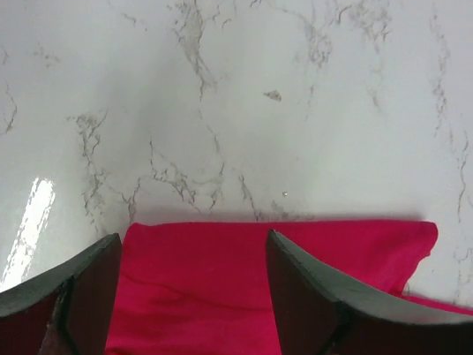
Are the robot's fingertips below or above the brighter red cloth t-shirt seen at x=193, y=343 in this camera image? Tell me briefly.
In the camera image, the robot's fingertips are above the brighter red cloth t-shirt seen at x=193, y=343.
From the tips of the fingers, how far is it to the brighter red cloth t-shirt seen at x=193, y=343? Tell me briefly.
About 96 millimeters straight-line.
